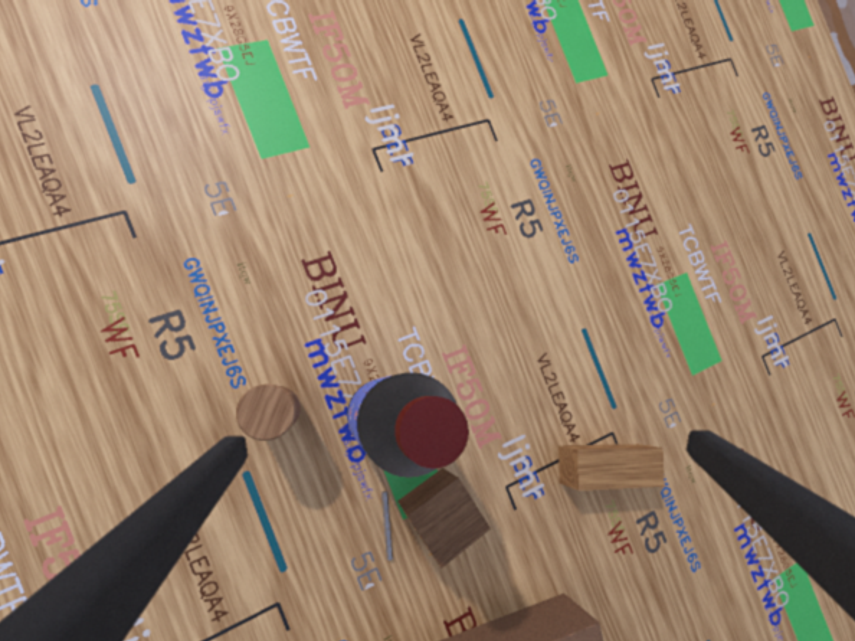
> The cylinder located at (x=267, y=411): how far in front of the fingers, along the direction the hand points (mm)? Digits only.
152
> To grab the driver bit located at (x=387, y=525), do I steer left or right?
left
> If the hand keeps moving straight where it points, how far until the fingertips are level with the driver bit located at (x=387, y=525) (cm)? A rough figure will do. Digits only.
19
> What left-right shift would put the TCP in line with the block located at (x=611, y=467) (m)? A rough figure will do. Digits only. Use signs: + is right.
+0.14
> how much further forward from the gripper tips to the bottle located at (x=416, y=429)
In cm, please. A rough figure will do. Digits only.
7
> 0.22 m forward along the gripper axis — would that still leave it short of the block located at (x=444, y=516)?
Nope.
